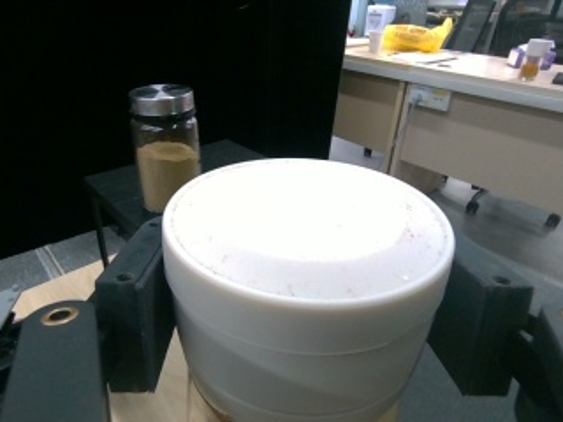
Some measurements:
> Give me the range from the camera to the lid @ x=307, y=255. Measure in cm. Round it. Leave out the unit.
7
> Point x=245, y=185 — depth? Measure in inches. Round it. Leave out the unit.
3
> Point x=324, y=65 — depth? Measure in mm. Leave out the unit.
1477
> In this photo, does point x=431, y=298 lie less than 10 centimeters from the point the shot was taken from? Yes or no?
Yes
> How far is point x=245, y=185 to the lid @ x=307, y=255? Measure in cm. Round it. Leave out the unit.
3
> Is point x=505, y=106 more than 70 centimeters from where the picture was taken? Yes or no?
Yes
